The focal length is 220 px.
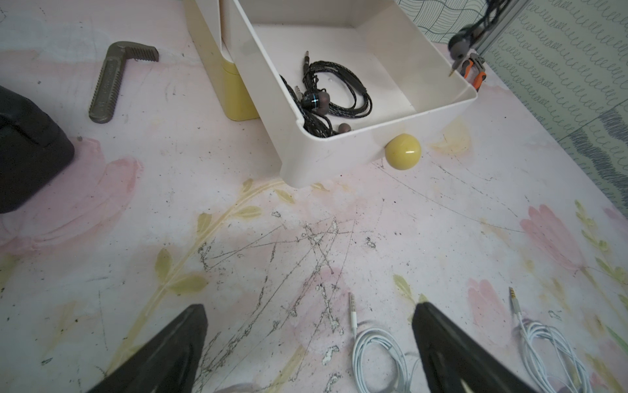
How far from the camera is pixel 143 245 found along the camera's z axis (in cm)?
19.1

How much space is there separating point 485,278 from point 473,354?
0.27 meters

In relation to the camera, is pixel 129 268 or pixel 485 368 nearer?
pixel 485 368

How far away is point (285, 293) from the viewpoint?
20.4 centimetres

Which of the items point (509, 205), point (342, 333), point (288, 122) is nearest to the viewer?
point (288, 122)

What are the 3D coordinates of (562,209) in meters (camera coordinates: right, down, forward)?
(0.441, 0.030, 0.384)

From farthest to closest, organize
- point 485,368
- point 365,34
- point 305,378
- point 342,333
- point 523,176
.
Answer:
point 523,176 > point 365,34 > point 342,333 > point 305,378 > point 485,368

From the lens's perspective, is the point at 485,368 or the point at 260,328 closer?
the point at 485,368

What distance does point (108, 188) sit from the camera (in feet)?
0.67

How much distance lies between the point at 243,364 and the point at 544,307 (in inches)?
14.18

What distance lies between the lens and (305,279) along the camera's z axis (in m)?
0.21

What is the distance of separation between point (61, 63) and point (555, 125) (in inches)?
37.98

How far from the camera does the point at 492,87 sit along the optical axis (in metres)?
0.55

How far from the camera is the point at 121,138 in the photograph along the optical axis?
0.23 m

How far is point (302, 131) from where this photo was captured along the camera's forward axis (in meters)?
0.13

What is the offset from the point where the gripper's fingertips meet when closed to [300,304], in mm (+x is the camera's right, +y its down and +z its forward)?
(-9, 47, 108)

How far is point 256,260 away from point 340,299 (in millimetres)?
88

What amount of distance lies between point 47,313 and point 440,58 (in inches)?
15.41

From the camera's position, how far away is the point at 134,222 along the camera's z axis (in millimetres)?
198

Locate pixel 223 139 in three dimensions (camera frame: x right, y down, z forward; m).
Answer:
(-0.103, -0.058, 0.264)

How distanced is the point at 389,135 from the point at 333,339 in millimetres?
171

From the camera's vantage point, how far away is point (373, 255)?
0.807 feet

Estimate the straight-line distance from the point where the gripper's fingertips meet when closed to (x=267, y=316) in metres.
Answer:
0.12

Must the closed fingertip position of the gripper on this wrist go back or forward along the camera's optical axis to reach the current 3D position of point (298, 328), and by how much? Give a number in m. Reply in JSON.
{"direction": "forward", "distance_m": 0.098}

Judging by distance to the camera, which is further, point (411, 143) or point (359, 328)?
point (359, 328)

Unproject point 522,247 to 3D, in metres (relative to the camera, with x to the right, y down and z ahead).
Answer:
(0.304, 0.075, 0.314)

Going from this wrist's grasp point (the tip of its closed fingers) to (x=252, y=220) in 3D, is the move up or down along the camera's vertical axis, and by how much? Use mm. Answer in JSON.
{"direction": "up", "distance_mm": 22}
